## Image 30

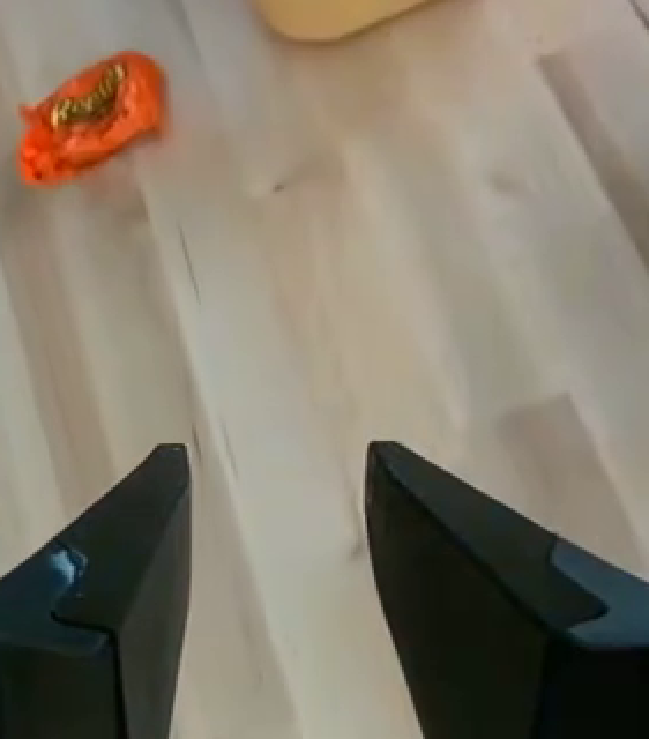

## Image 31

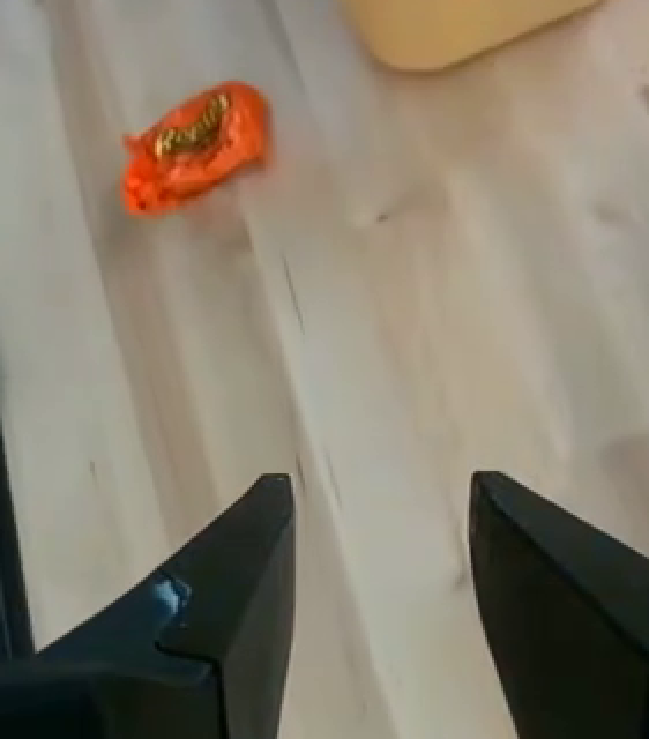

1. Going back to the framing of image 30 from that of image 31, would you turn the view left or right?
Right
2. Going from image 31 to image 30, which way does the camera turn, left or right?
Right
